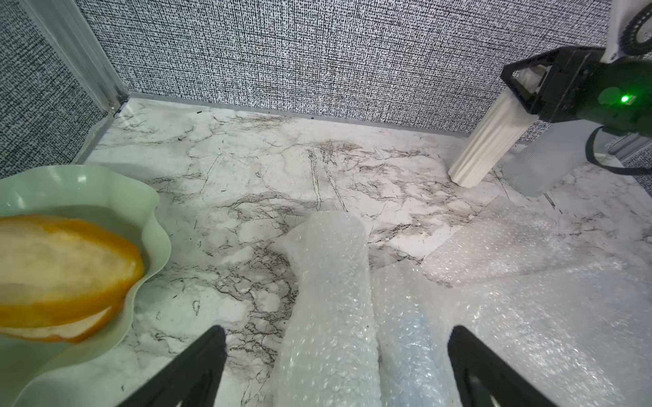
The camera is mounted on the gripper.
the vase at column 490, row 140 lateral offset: right 0.238 metres
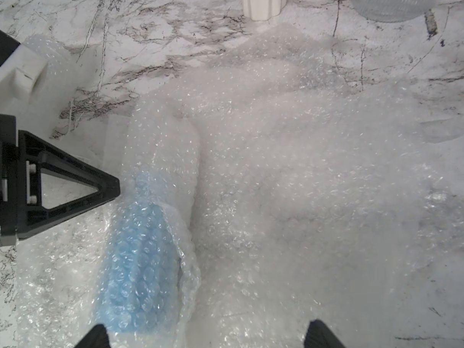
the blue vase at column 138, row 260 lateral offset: left 0.048 metres
